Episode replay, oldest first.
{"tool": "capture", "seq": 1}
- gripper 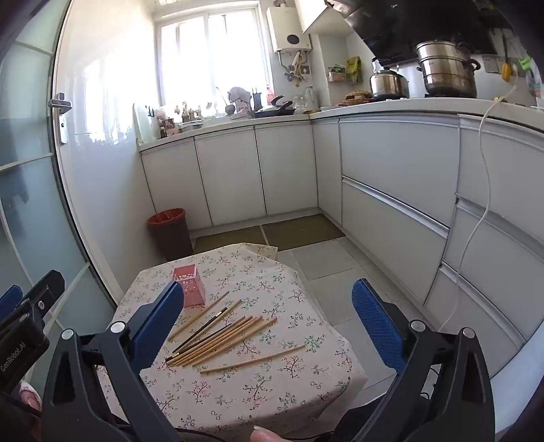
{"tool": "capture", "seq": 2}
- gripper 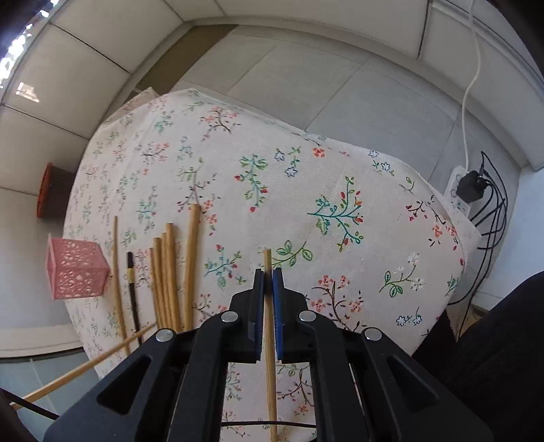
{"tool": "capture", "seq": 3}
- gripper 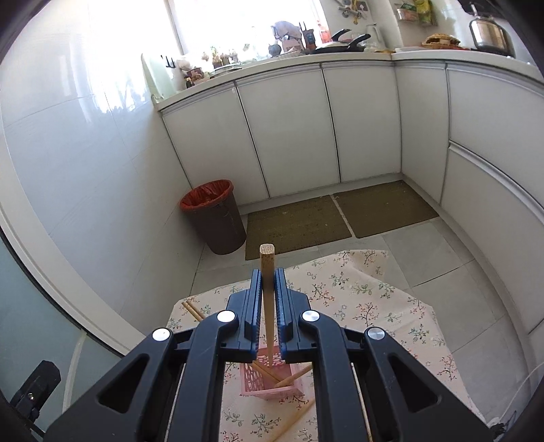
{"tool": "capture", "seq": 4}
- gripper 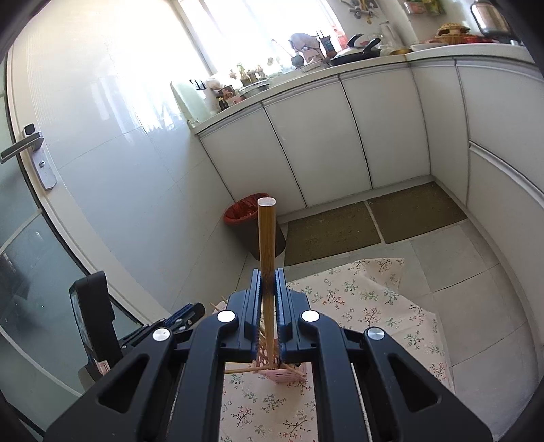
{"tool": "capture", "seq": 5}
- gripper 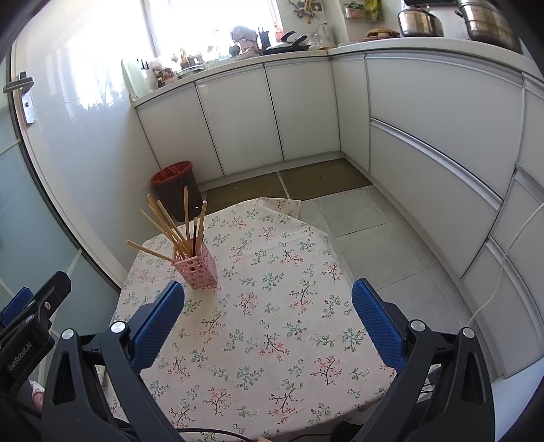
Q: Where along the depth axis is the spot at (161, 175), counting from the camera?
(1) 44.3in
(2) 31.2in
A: (1)
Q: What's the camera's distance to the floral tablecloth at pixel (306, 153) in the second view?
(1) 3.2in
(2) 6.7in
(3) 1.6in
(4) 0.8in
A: (2)
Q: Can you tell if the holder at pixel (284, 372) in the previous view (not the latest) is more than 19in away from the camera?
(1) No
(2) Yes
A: (1)
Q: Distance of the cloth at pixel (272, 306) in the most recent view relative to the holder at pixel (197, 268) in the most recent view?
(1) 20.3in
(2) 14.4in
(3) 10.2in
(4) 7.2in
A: (4)
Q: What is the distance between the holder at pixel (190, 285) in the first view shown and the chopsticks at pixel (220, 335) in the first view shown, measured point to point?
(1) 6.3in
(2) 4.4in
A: (1)
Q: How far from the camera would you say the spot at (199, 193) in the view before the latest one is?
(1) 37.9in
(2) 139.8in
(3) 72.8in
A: (1)
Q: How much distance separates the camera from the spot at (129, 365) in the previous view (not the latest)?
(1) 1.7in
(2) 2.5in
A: (1)
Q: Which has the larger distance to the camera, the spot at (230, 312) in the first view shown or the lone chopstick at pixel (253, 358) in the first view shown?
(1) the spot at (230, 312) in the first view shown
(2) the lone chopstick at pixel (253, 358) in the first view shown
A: (1)
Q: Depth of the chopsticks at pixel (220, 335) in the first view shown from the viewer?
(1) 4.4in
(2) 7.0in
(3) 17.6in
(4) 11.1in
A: (3)
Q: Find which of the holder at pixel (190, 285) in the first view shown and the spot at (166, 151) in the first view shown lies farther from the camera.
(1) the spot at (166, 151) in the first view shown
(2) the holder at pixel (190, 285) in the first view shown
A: (1)
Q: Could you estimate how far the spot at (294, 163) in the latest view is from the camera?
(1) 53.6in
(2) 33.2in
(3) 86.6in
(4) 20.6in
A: (1)
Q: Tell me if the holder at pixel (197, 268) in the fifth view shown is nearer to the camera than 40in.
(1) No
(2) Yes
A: (2)
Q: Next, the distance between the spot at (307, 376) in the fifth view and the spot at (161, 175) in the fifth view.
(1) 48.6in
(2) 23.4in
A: (1)
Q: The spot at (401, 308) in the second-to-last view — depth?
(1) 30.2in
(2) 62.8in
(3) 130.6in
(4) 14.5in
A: (4)
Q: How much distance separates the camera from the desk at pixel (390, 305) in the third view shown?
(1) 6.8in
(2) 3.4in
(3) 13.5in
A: (3)
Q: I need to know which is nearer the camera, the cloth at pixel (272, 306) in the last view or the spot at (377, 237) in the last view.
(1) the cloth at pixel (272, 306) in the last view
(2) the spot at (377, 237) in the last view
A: (1)
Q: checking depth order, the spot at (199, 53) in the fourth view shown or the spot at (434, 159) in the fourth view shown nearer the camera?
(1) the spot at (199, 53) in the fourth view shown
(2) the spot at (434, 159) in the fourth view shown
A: (2)
